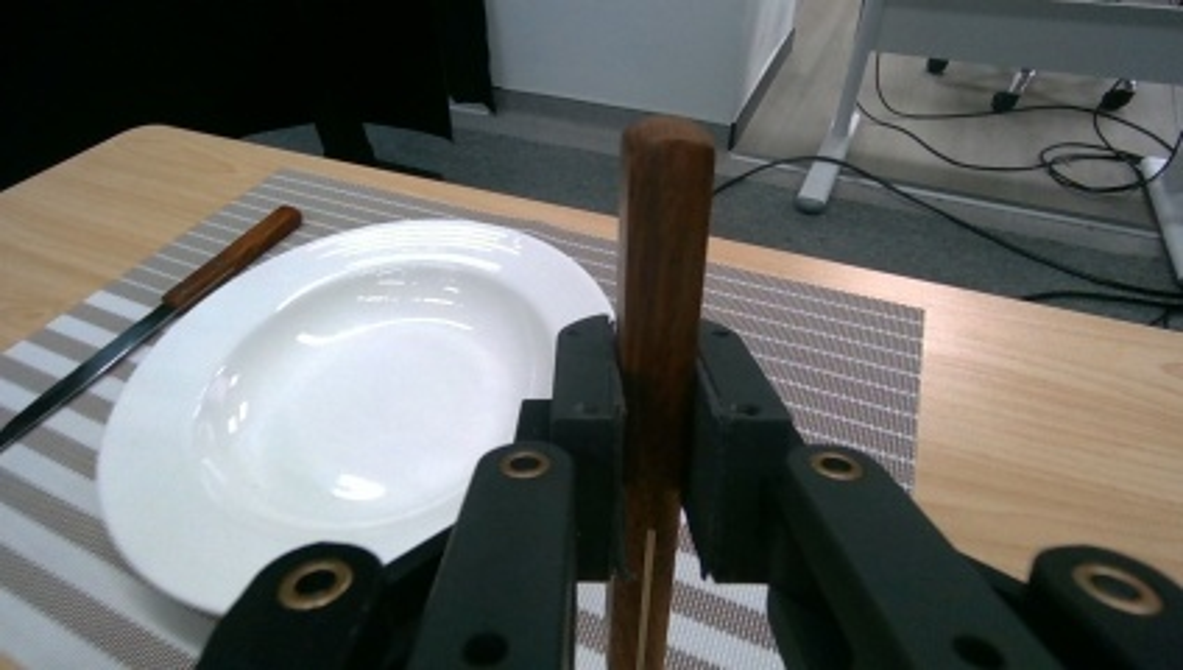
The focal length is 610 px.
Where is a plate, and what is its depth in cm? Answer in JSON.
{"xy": [319, 403], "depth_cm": 28.2}
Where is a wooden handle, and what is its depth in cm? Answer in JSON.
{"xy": [260, 238], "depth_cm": 37.7}
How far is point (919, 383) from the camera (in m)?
0.281
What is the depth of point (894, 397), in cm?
27.6
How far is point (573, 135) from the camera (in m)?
1.766
